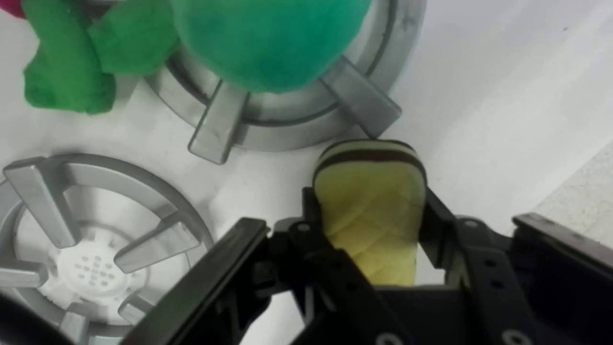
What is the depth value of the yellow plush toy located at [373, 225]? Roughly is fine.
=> 0.14m.
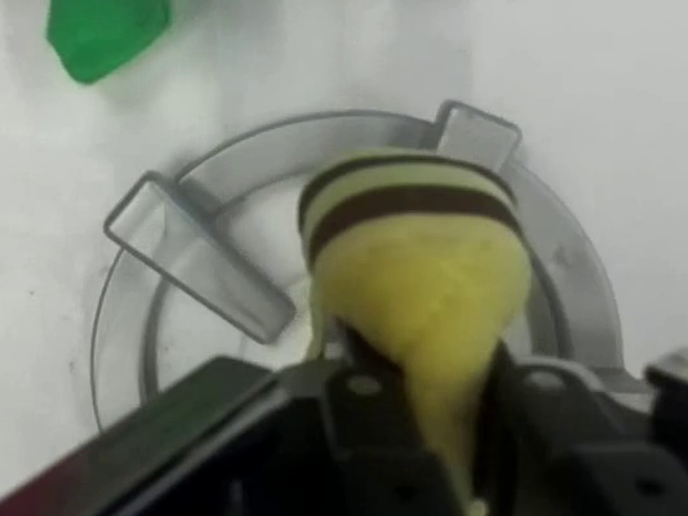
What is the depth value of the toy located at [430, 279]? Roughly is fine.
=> 0.15m.
